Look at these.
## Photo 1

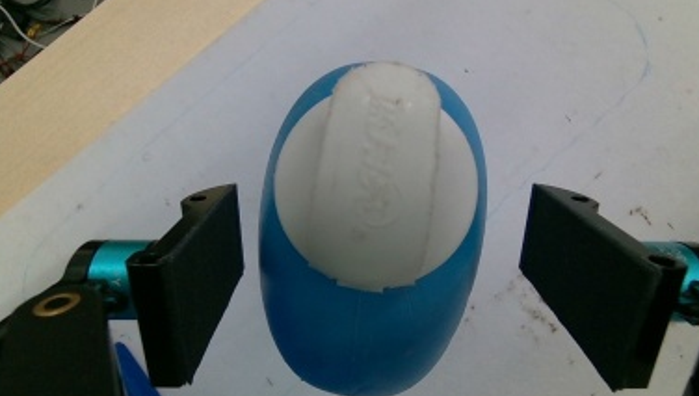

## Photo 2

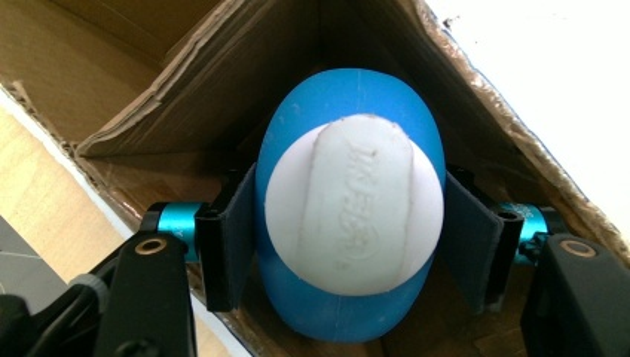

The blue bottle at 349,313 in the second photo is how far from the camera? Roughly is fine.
About 9 cm.
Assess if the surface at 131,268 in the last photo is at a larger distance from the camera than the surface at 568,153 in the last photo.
no
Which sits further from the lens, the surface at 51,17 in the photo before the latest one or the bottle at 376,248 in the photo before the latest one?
My answer is the surface at 51,17 in the photo before the latest one.
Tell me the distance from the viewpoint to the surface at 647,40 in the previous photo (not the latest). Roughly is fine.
Looks like 26 cm.
